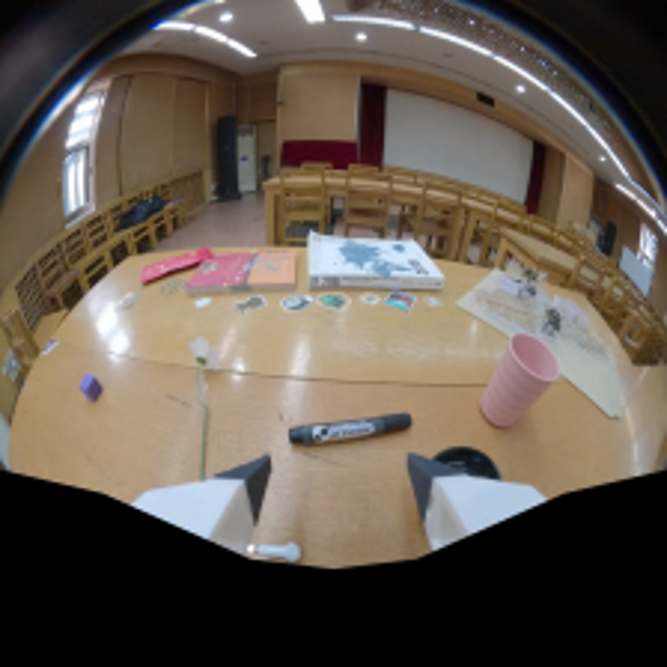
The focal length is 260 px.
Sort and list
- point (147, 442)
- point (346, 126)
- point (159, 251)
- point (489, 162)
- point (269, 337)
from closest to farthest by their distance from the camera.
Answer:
point (147, 442) → point (269, 337) → point (159, 251) → point (346, 126) → point (489, 162)

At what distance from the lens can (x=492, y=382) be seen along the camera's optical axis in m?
0.27

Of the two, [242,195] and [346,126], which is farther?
[242,195]

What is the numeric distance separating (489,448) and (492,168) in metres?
7.54

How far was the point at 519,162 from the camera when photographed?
434.8 centimetres

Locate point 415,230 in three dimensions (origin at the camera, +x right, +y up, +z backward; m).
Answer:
(0.748, 0.959, -2.169)

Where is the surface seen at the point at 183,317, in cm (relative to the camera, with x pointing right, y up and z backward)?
(-27.3, 3.3, -41.6)

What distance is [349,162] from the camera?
4580 mm

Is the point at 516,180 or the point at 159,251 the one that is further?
the point at 516,180

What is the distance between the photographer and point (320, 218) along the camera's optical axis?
209.5 centimetres

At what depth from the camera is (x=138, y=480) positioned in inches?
7.46

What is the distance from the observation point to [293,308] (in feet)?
1.47

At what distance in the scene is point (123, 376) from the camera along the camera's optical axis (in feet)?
0.98

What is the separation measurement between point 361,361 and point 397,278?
0.740 feet

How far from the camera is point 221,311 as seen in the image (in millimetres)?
434

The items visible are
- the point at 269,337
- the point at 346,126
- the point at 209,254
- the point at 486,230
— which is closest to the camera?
the point at 269,337

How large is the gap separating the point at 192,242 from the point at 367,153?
15.509 ft

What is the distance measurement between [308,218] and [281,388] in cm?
209.3

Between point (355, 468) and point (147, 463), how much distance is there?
0.779ft

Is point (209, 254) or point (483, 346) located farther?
point (209, 254)

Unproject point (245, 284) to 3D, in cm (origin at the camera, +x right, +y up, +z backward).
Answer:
(-17.0, 9.9, -47.7)

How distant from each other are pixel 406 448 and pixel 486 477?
0.10 meters

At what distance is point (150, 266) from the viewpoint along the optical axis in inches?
22.00
